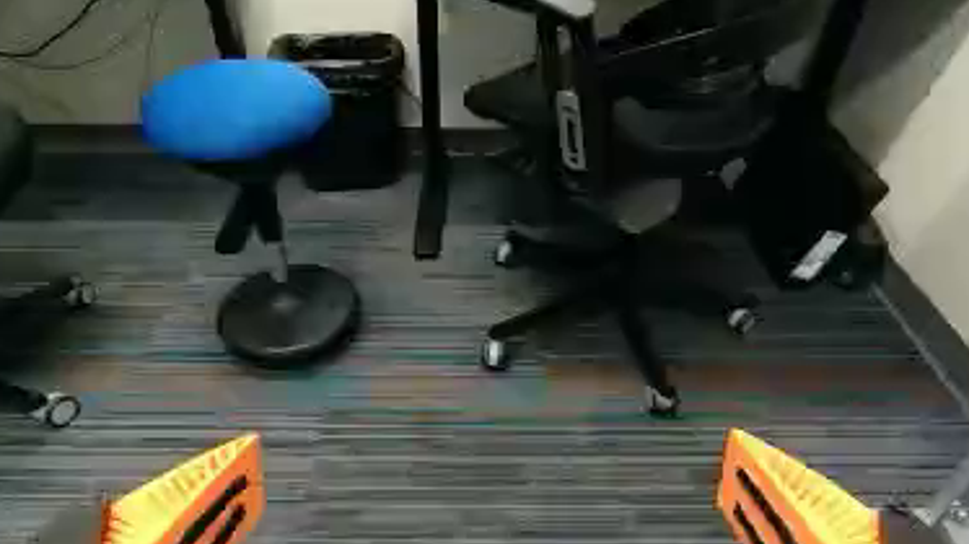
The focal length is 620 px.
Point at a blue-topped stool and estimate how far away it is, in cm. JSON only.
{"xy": [237, 115], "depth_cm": 100.1}
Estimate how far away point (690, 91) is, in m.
0.989
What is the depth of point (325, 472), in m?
1.179
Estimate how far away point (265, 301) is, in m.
1.427
